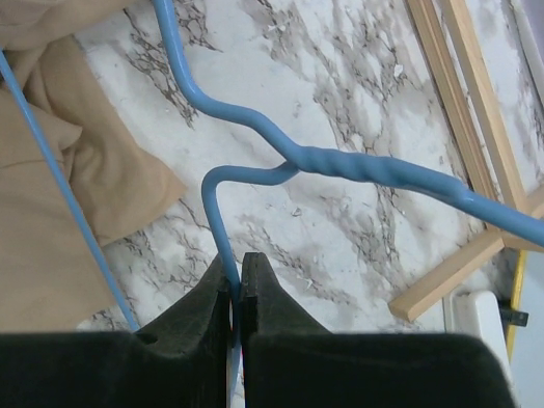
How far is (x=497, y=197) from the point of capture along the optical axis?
37.7 centimetres

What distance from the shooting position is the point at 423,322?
37.9 cm

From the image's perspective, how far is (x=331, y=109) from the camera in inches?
12.85

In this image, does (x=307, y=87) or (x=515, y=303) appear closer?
(x=307, y=87)

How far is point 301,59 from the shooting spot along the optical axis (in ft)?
1.028

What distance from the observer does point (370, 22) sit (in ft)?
1.104

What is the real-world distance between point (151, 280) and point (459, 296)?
26.9 centimetres

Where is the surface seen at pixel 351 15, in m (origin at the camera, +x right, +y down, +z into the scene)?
(0.063, -0.151, 0.329)

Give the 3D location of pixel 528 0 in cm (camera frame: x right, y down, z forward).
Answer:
(25.7, -20.3, 41.3)

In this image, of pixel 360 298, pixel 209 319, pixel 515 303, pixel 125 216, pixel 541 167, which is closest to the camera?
pixel 209 319

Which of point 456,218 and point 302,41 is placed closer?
point 302,41

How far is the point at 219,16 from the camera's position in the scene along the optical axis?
0.286 m

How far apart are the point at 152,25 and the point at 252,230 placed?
0.158 metres

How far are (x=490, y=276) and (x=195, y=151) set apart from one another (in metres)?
0.313

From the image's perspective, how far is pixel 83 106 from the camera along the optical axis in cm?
23.4

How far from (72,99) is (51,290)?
4.71 inches

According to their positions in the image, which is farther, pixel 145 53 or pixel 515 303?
pixel 515 303

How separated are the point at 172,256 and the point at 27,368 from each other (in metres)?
0.257

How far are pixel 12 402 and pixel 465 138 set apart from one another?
39.6 cm

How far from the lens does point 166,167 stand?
0.858 feet

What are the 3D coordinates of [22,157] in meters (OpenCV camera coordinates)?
(-0.136, -0.025, 0.216)

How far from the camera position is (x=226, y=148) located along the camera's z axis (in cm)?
29.4

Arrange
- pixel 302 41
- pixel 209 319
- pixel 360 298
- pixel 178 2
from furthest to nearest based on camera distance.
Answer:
pixel 360 298
pixel 302 41
pixel 178 2
pixel 209 319
